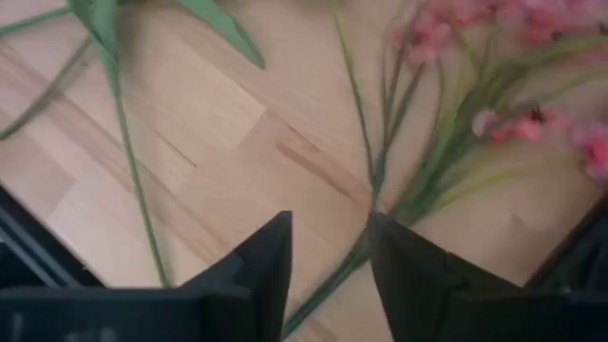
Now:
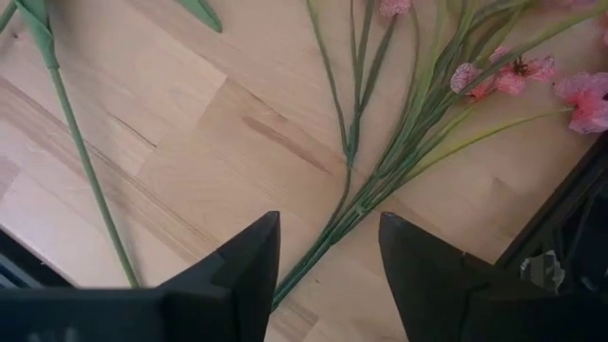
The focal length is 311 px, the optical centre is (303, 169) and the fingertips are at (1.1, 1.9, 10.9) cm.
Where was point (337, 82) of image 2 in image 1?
[367, 118]
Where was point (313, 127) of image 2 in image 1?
[343, 158]
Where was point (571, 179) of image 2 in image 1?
[587, 221]
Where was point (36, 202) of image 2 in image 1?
[86, 211]
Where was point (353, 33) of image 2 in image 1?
[384, 76]
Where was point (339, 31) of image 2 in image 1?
[371, 74]
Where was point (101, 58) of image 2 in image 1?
[156, 87]
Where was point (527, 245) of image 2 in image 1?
[546, 282]
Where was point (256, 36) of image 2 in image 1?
[295, 74]
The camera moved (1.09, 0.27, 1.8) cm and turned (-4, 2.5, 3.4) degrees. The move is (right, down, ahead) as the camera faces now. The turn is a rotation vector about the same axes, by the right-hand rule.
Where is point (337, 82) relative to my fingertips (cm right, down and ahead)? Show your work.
Same point in image 1: (367, 118)
Lens distortion: small
With the camera's turn undone = (367, 118) rotated by (4, -2.5, -3.4) degrees = (350, 93)
Parallax in x = 350 - 337 = 13 px
Pixels from centre = 350 - 303 = 47 px
Depth = (focal length * move right - pixels from centre * move ahead) / parallax = (311 * 1.09 - 47 * 1.8) / 13 = (338.99 - 84.6) / 13 = 254.39 / 13 = 19.6 cm
Right of the camera = (x - centre x) * depth / focal length = (337 - 303) * 19.6 / 311 = 2.1 cm
Down from the camera = (y - centre y) * depth / focal length = (82 - 169) * 19.6 / 311 = -5.5 cm
From the fingertips = (right, down, depth) - fingertips = (2.1, -5.5, 19.6) - (1.1, 1.9, 10.9) = (1.0, -7.4, 8.7) cm
Between the fingers? no
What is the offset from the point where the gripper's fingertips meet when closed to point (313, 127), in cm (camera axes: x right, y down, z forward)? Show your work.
Same point in image 1: (343, 158)
Lens distortion: small
With the camera's turn undone = (343, 158) rotated by (4, -2.5, -3.4) degrees = (328, 134)
Parallax in x = 328 - 313 = 15 px
Pixels from centre = 328 - 303 = 25 px
Depth = (focal length * move right - pixels from centre * move ahead) / parallax = (311 * 1.09 - 25 * 1.8) / 15 = (338.99 - 45) / 15 = 293.99 / 15 = 19.6 cm
Right of the camera = (x - centre x) * depth / focal length = (313 - 303) * 19.6 / 311 = 0.6 cm
Down from the camera = (y - centre y) * depth / focal length = (127 - 169) * 19.6 / 311 = -2.6 cm
From the fingertips = (right, down, depth) - fingertips = (0.6, -2.6, 19.6) - (1.1, 1.9, 10.9) = (-0.5, -4.5, 8.7) cm
Between the fingers? no
